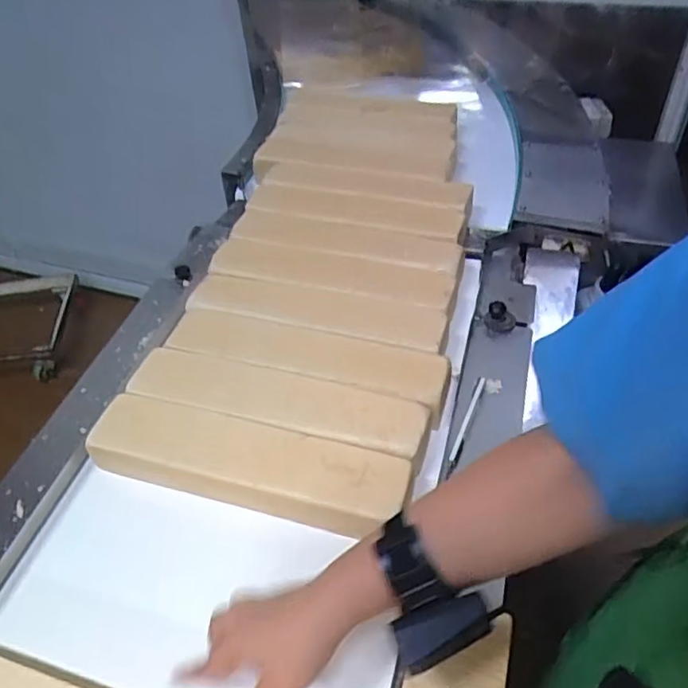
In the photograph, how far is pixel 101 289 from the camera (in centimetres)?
223.9

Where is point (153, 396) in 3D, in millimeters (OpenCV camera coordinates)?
(-223, 62, 691)

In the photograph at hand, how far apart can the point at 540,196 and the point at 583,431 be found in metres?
0.709

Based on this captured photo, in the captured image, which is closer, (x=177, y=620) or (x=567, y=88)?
(x=177, y=620)

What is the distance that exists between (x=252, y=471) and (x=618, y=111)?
1.263 metres

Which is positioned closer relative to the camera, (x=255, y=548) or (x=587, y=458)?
(x=587, y=458)

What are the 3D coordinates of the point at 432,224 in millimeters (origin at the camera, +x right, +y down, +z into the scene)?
(135, -181, 898)

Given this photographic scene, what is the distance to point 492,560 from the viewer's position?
417 mm

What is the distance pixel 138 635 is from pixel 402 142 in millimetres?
894

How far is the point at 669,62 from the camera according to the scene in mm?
1388

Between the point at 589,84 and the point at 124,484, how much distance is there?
128.1 cm

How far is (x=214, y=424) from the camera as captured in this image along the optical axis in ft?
2.149

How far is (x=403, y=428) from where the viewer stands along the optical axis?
25.31 inches

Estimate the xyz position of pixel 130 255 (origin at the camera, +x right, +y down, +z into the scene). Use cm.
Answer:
(-76.1, -31.6, 210.2)

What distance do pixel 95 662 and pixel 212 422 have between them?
0.821 ft

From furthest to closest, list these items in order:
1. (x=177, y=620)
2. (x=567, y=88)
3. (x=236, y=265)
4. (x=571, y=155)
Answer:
(x=567, y=88) → (x=571, y=155) → (x=236, y=265) → (x=177, y=620)

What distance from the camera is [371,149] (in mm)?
1082

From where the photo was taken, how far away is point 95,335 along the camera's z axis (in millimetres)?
2315

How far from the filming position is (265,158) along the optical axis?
1051 mm

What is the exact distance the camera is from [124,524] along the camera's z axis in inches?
25.27

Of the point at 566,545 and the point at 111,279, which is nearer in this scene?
the point at 566,545

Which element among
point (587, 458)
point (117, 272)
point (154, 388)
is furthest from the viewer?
point (117, 272)

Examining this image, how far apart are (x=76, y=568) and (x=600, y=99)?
4.584ft
